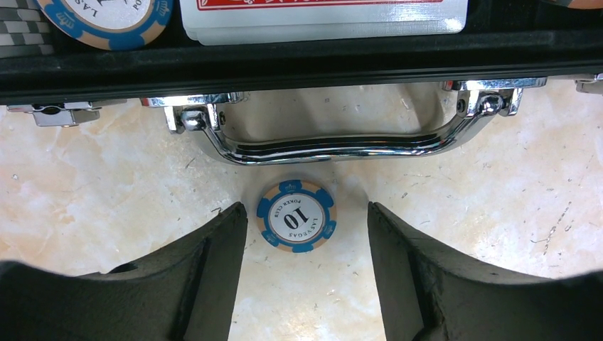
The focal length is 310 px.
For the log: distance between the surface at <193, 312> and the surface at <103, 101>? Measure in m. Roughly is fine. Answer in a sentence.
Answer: That's roughly 0.08 meters.
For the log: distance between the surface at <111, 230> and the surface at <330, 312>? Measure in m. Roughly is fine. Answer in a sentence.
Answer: That's roughly 0.13 meters.
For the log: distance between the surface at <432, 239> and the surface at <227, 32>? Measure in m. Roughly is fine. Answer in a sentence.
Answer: That's roughly 0.09 meters.
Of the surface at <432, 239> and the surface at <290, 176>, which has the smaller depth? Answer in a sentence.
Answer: The surface at <432, 239> is in front.
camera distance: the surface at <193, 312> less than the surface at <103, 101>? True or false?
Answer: true
